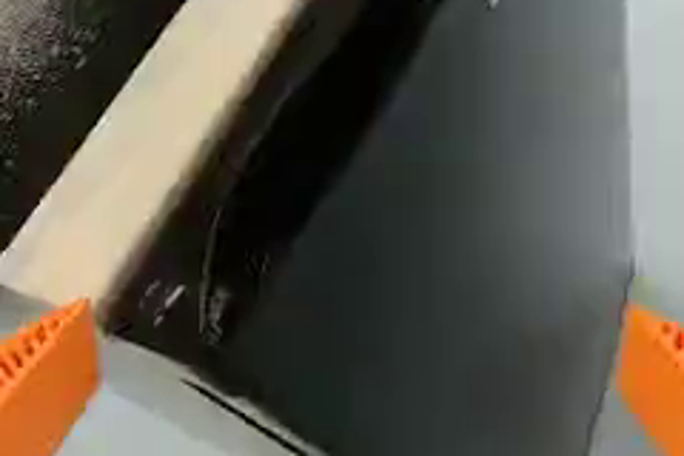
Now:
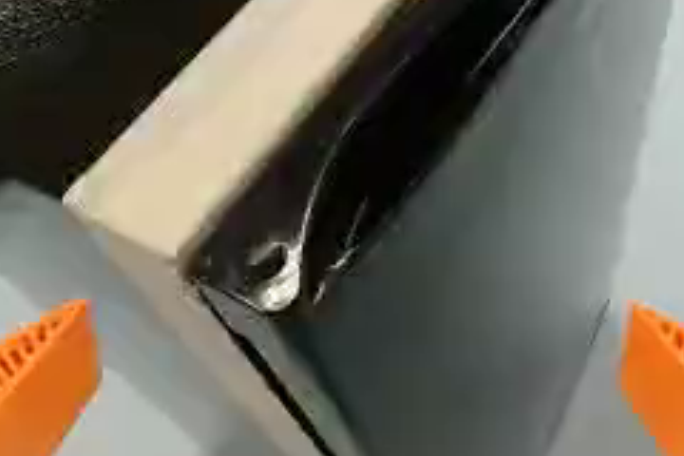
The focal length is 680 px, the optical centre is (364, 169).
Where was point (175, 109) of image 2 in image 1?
[89, 167]
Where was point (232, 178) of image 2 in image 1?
[142, 226]
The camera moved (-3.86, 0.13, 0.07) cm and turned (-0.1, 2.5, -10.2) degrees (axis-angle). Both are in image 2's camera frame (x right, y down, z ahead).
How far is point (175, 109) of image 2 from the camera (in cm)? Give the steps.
Match in image 1: (89, 167)
Lens distortion: small
With the camera's turn undone = (89, 167) rotated by (0.1, -2.5, 10.2) degrees = (59, 114)
Parallax in x = 59 - 175 = -116 px
Pixels from centre = 59 - 364 = -305 px
Depth = (focal length × move right - pixels from centre × move ahead) / parallax = (680 × (-3.86) - (-305) × 0.07) / (-116) = (-2624.8 - (-21.35)) / (-116) = -2603.45 / (-116) = 22.4 cm
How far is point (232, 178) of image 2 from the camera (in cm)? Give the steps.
Match in image 1: (142, 226)
Lens distortion: small
With the camera's turn undone = (142, 226) rotated by (0.1, -2.5, 10.2) degrees = (102, 182)
Parallax in x = 102 - 232 = -130 px
Pixels from centre = 102 - 364 = -262 px
Depth = (focal length × move right - pixels from centre × move ahead) / parallax = (680 × (-3.86) - (-262) × 0.07) / (-130) = (-2624.8 - (-18.34)) / (-130) = -2606.46 / (-130) = 20.0 cm
